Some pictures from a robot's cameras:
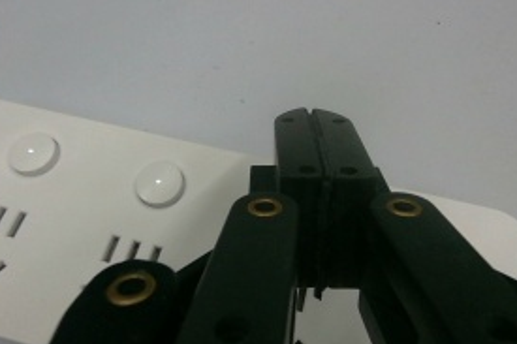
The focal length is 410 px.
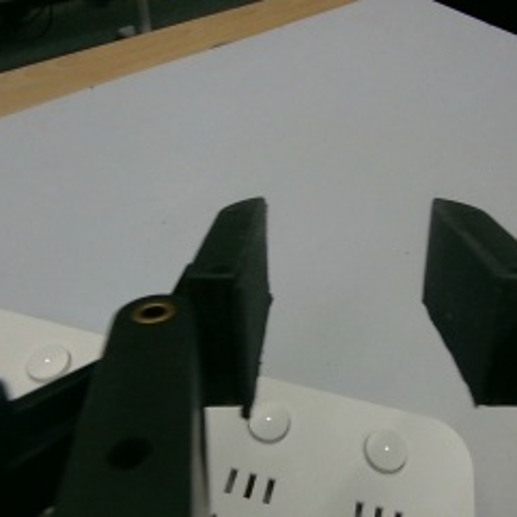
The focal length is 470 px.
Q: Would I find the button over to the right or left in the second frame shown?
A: Right.
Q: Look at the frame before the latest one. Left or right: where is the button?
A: Left.
